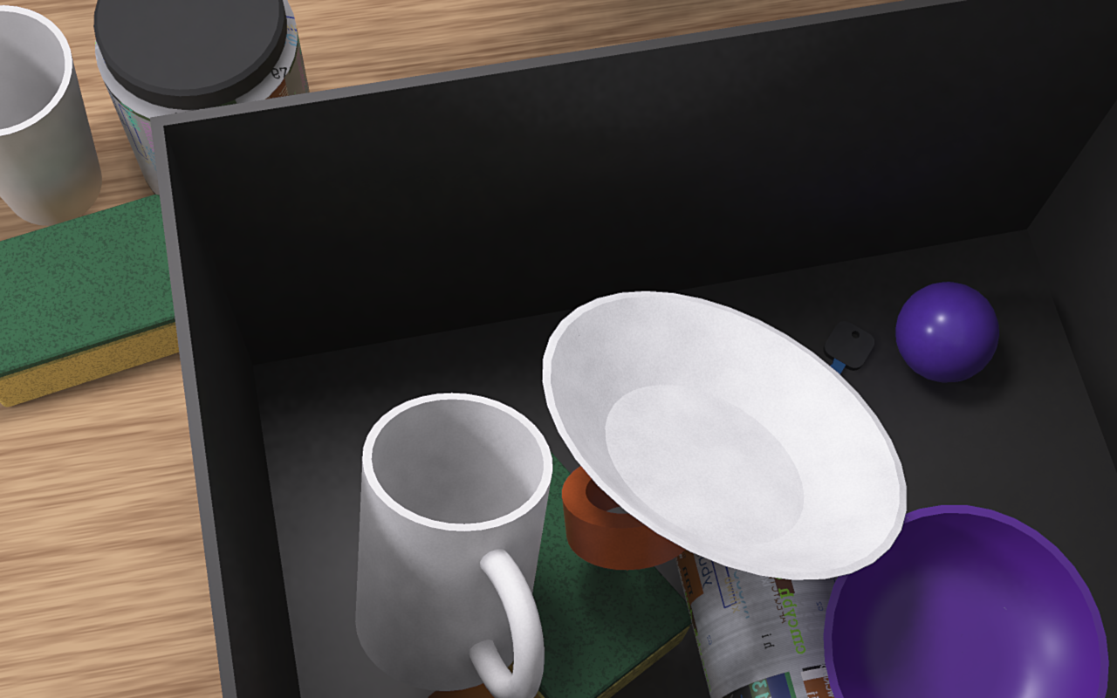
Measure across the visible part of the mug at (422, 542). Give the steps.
True size ≈ 6.3 cm
Opposite edges: (358, 540), (539, 548)
Apparent size = √((539 - 358)² + (548 - 540)²) = 181 px
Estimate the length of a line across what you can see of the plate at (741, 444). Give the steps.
True size ≈ 14.3 cm
Opposite edges: (549, 338), (899, 532)
Apparent size = √((899 - 549)² + (532 - 338)²) = 400 px
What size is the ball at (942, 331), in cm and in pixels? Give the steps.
True size ≈ 4.7 cm
Opposite edges: (895, 331), (998, 331)
Apparent size = 998 - 895 = 103 px
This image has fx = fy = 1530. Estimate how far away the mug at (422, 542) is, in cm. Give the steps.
Distance from the camera = focal length × true size / apparent size = 1530 × 6.3 / 181 = 53.3 cm
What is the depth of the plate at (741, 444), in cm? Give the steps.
Distance from the camera = focal length × true size / apparent size = 1530 × 14.3 / 400 = 54.7 cm
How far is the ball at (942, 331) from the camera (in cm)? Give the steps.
Distance from the camera = focal length × true size / apparent size = 1530 × 4.7 / 103 = 69.8 cm
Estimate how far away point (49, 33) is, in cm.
68.7
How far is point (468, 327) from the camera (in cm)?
74.1
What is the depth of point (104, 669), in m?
0.673
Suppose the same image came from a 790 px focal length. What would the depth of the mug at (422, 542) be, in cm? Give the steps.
Distance from the camera = focal length × true size / apparent size = 790 × 6.3 / 181 = 27.5 cm
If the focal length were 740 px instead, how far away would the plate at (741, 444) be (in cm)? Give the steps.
Distance from the camera = focal length × true size / apparent size = 740 × 14.3 / 400 = 26.5 cm
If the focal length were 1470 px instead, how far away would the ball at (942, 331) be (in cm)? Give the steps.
Distance from the camera = focal length × true size / apparent size = 1470 × 4.7 / 103 = 67.1 cm
